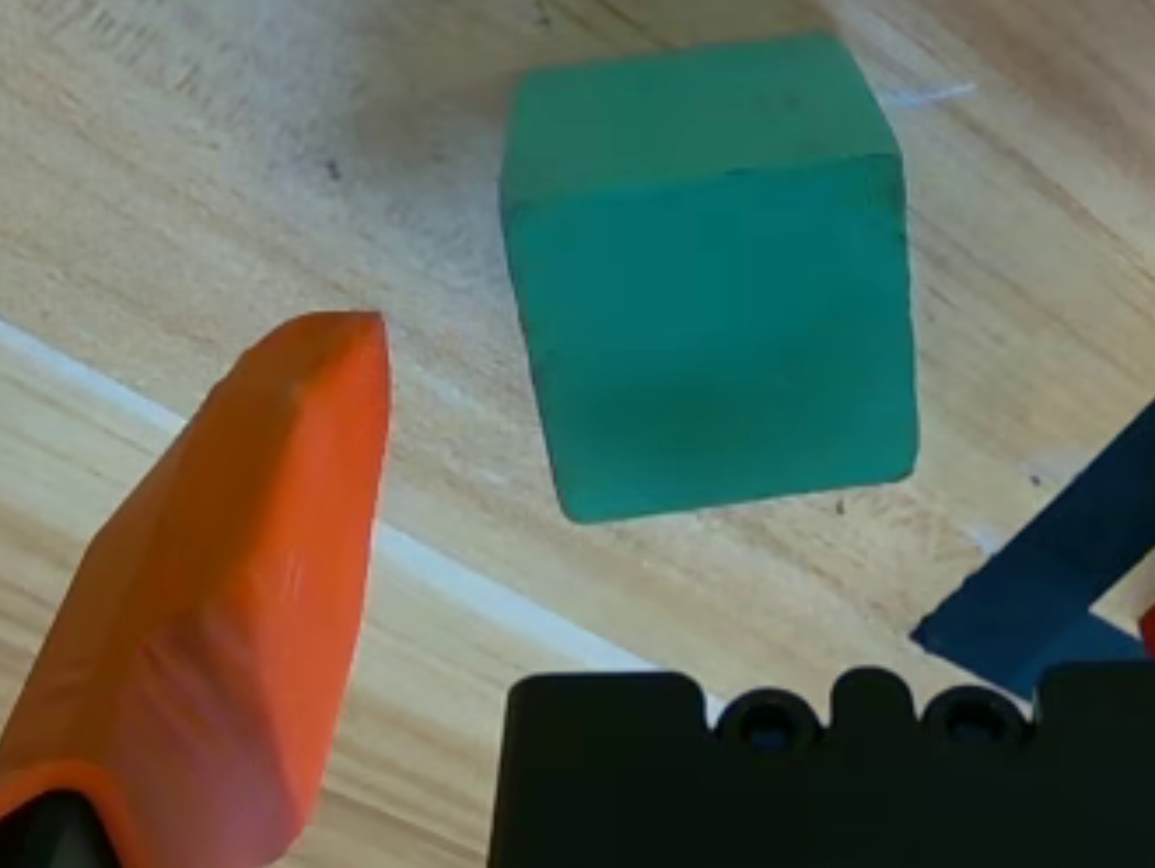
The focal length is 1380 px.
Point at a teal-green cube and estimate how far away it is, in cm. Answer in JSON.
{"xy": [701, 197], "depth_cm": 13.6}
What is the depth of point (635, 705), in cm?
7.7
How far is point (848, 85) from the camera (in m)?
0.154
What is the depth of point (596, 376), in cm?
14.4
